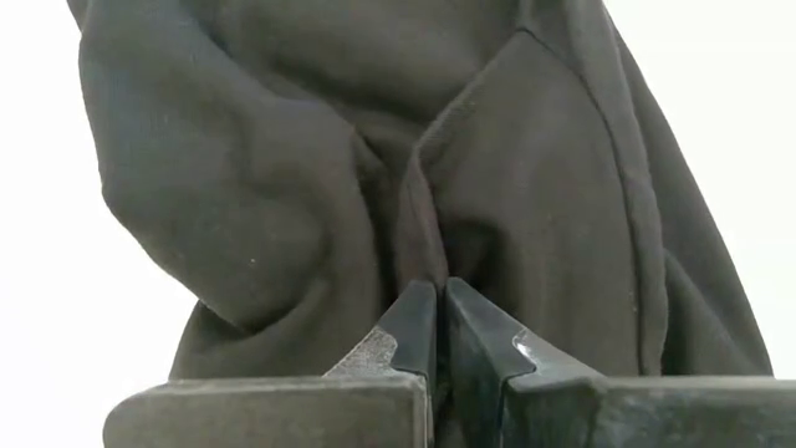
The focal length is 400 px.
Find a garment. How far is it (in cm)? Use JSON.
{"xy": [357, 144], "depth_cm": 12.4}
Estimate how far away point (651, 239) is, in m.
0.12
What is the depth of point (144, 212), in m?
0.11
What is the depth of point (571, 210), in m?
0.12
